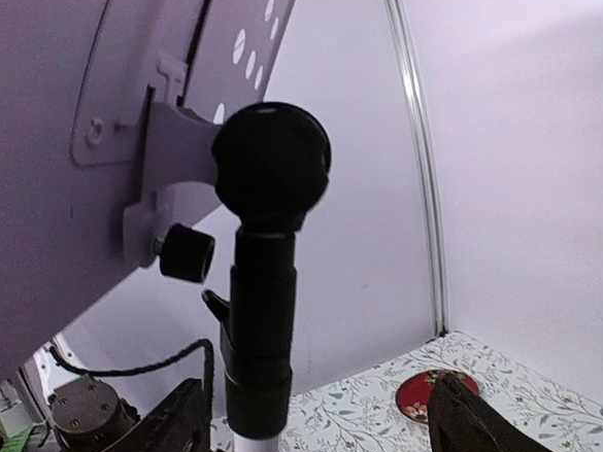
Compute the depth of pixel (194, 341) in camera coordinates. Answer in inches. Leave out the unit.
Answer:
27.2
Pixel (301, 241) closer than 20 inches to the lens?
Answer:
no
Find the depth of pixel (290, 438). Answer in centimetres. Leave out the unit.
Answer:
56.4
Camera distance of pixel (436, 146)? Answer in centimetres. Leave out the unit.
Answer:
73.9
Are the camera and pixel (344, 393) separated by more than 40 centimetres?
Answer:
yes
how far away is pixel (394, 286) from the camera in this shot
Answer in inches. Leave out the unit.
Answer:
31.7
